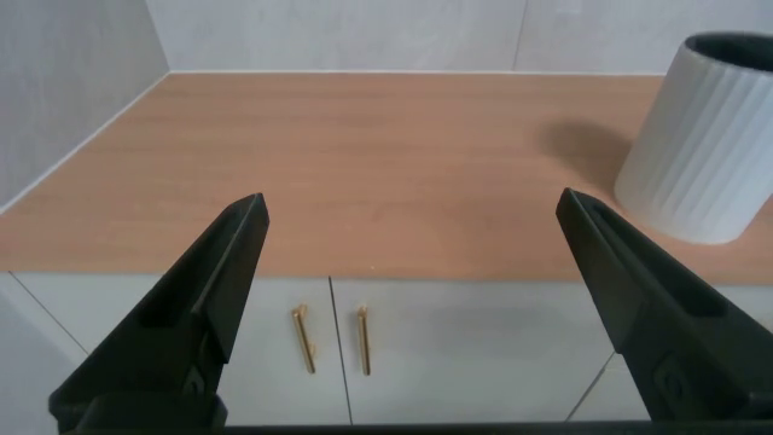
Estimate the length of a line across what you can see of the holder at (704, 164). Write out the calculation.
True size: about 23.9 cm
Edge pixels: (671, 235), (766, 35)
Size in the image = sqrt((766 - 671)^2 + (235 - 35)^2) = 221 px
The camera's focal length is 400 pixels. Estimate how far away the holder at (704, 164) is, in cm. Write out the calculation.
Distance from the camera = focal length * true size / size in the image = 400 * 23.9 / 221 = 43.3 cm
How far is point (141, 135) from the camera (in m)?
0.67
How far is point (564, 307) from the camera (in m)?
0.48
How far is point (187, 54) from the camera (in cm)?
87.4
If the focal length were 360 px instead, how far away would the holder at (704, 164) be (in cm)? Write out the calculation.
Distance from the camera = focal length * true size / size in the image = 360 * 23.9 / 221 = 38.9 cm
